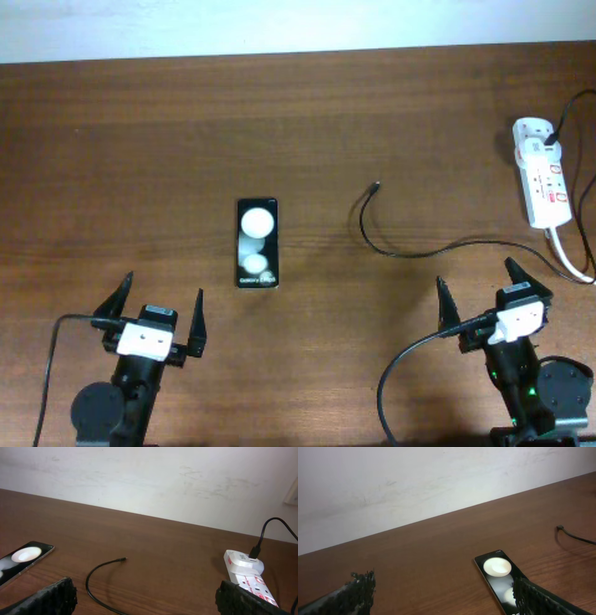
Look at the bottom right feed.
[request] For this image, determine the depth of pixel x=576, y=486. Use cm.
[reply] Maybe 60.6 cm.
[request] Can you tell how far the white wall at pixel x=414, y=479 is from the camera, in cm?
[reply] 55.4 cm or so.
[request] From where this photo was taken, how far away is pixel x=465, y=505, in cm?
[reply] The camera is 64.2 cm from pixel x=465, y=505.
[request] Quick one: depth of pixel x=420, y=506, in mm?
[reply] I'd estimate 604 mm.
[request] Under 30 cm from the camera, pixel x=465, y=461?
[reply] no
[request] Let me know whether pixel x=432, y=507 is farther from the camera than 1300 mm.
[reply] no
